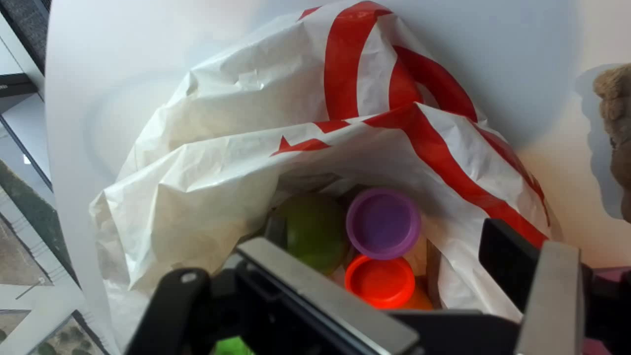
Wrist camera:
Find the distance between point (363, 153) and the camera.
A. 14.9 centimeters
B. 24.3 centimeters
B
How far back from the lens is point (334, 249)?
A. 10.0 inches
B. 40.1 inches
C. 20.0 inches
A
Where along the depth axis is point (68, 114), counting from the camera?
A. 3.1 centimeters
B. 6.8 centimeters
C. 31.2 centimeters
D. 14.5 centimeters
C
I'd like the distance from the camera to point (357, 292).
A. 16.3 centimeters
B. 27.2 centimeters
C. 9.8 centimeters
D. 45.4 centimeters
B
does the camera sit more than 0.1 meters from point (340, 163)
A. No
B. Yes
B
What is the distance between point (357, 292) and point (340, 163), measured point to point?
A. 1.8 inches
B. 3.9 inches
B
